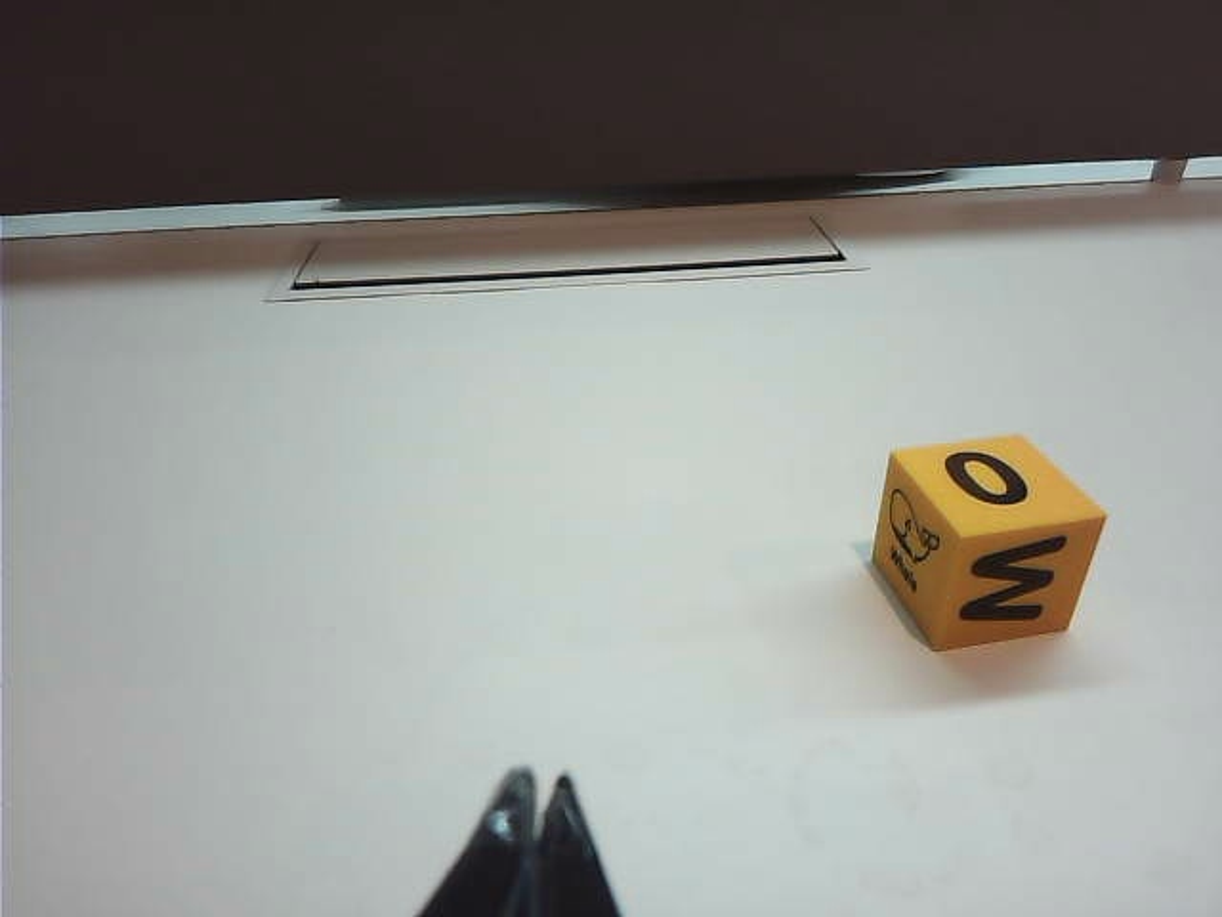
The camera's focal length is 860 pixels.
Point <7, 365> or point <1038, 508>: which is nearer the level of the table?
point <7, 365>
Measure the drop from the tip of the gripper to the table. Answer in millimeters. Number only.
138
